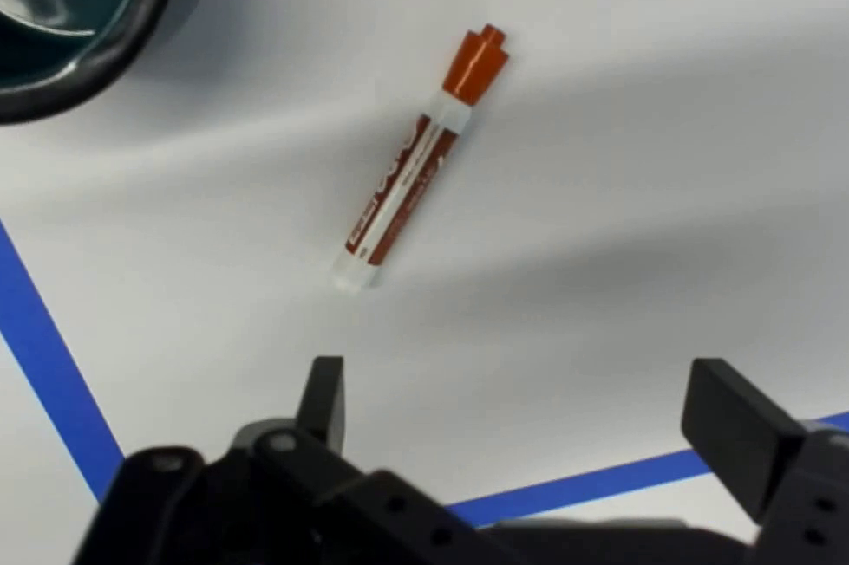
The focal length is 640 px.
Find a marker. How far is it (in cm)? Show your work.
Pixel: (416, 167)
Endpoints: (345, 290), (498, 28)
Apparent span = sqrt((498 - 345)^2 + (290 - 28)^2) = 303 px
True span ≈ 12.6 cm
Distance from the camera = focal length * true span / apparent span = 640 * 12.6 / 303 = 26.6 cm
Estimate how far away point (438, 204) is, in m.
0.279
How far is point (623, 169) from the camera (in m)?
0.281
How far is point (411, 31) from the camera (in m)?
0.245
